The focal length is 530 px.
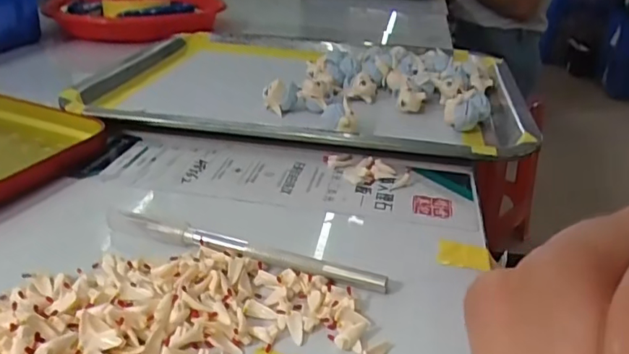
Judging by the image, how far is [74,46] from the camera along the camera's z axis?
62.3 cm

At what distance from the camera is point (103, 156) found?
0.355m

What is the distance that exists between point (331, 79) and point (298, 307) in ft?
0.851

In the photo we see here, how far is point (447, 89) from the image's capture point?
1.436ft

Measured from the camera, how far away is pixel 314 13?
1005mm

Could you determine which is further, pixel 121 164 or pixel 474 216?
pixel 121 164

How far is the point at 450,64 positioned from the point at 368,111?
3.52 inches

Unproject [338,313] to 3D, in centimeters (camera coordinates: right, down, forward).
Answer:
(1.0, 5.7, 21.9)

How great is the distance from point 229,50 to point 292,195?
1.041 ft

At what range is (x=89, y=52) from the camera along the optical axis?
0.629m

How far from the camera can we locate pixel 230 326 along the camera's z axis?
209 mm

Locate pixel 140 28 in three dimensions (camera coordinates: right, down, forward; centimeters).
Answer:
(-20.3, -17.4, 61.4)

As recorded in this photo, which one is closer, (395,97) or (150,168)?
(150,168)

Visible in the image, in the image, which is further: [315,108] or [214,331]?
[315,108]

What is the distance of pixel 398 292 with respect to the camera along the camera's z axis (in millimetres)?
241

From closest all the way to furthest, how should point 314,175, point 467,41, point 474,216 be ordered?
point 474,216, point 314,175, point 467,41

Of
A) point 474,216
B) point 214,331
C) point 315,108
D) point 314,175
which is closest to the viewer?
point 214,331

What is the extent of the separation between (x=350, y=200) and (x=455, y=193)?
6.6 cm

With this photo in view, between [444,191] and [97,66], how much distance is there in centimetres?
48.7

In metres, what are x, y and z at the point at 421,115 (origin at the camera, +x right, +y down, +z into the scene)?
(0.085, -0.049, 0.419)

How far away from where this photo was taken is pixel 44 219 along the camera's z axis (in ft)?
0.998

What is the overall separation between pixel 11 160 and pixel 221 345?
0.756 ft

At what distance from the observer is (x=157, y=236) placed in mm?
265
